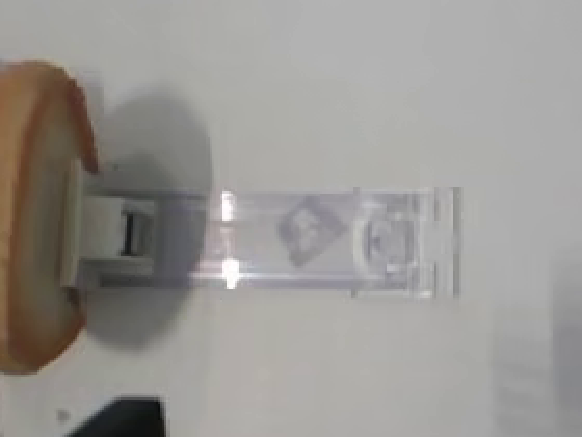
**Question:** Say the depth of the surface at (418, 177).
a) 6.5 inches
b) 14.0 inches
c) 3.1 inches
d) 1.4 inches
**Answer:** b

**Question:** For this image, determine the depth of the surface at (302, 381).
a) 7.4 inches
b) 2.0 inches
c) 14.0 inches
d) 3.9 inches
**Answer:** c

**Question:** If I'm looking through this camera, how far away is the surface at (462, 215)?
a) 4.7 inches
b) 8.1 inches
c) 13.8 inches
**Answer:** c

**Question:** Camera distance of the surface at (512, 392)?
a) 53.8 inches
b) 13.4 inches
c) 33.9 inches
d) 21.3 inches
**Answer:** b

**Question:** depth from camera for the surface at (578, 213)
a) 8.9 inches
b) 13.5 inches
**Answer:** b

